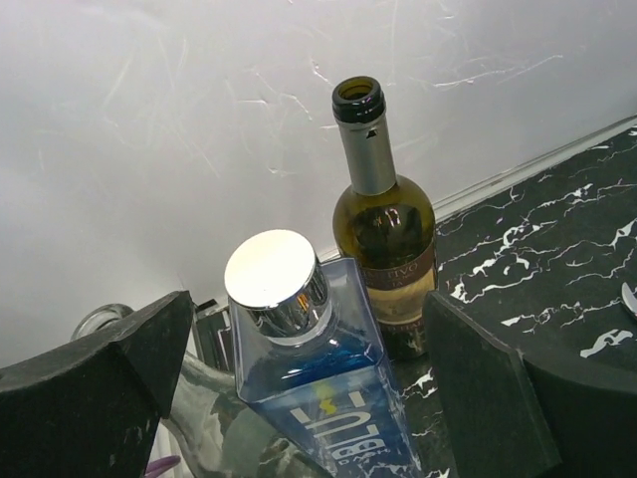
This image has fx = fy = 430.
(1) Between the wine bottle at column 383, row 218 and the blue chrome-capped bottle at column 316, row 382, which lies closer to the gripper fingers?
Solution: blue chrome-capped bottle
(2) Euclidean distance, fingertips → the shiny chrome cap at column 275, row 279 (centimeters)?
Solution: 0.9
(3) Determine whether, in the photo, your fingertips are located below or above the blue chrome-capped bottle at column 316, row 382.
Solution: above
